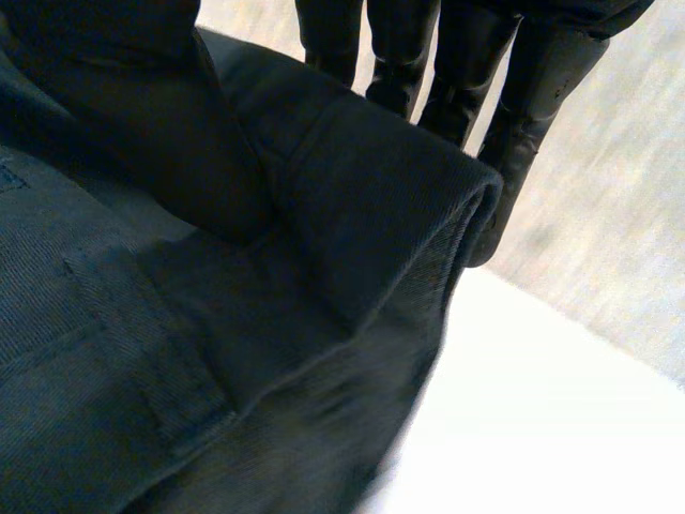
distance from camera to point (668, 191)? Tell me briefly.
Around 40.2 centimeters.

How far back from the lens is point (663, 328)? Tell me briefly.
Its depth is about 41.9 centimeters.

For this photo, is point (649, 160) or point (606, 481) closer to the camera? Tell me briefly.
Point (606, 481) is closer.

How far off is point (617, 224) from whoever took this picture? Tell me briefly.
Depth: 42.7 centimeters.

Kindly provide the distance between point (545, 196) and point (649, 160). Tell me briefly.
Best guess: 9.7 centimeters.

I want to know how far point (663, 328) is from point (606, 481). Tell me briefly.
~20.9 centimeters

